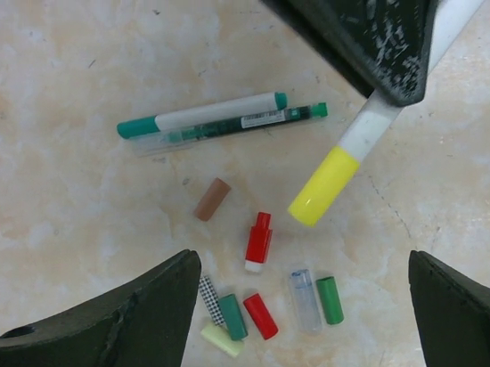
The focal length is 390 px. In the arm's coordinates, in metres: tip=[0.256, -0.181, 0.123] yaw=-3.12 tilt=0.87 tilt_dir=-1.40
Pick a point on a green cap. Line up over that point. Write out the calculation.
Green cap: at (330, 299)
Where the gripper would land: (333, 240)
Error right in the picture ≈ -0.002 m
Error up in the picture ≈ -0.039 m
Picture right, in the arm's axes = (cos(yaw), sin(yaw)) = (cos(-3.12), sin(-3.12)) = (-1.000, -0.022)
Picture up, in the arm's axes = (-sin(yaw), cos(yaw)) = (0.022, -1.000)
Move = error right × picture right + error up × picture up = -0.002 × (-1.000, -0.022) + (-0.039) × (0.022, -1.000) = (0.001, 0.039) m
Goal = tip + move = (0.256, -0.181) + (0.001, 0.039) = (0.257, -0.142) m
Distance to move = √(0.001² + 0.039²) = 0.039 m
Lined up to begin with (within 0.02 m)? 0.039 ≥ 0.02, so no
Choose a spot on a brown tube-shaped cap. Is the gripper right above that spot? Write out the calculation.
Brown tube-shaped cap: at (212, 199)
Where the gripper would land: (333, 240)
Error right in the picture ≈ -0.082 m
Error up in the picture ≈ 0.028 m
Picture right, in the arm's axes = (cos(yaw), sin(yaw)) = (cos(-3.12), sin(-3.12)) = (-1.000, -0.022)
Picture up, in the arm's axes = (-sin(yaw), cos(yaw)) = (0.022, -1.000)
Move = error right × picture right + error up × picture up = -0.082 × (-1.000, -0.022) + 0.028 × (0.022, -1.000) = (0.083, -0.026) m
Goal = tip + move = (0.256, -0.181) + (0.083, -0.026) = (0.339, -0.207) m
Distance to move = √(0.083² + (-0.026)²) = 0.087 m
Lined up (within 0.02 m)? 0.087 ≥ 0.02, so no
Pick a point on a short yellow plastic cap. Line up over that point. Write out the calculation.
Short yellow plastic cap: at (324, 185)
Where the gripper would land: (333, 240)
Error right in the picture ≈ 0.010 m (measured parallel to the ground, though from here the point appears left of the landing spot)
Error up in the picture ≈ 0.029 m
Picture right, in the arm's axes = (cos(yaw), sin(yaw)) = (cos(-3.12), sin(-3.12)) = (-1.000, -0.022)
Picture up, in the arm's axes = (-sin(yaw), cos(yaw)) = (0.022, -1.000)
Move = error right × picture right + error up × picture up = 0.010 × (-1.000, -0.022) + 0.029 × (0.022, -1.000) = (-0.009, -0.029) m
Goal = tip + move = (0.256, -0.181) + (-0.009, -0.029) = (0.247, -0.210) m
Distance to move = √((-0.009)² + (-0.029)²) = 0.030 m
Lined up to begin with (within 0.02 m)? 0.030 ≥ 0.02, so no
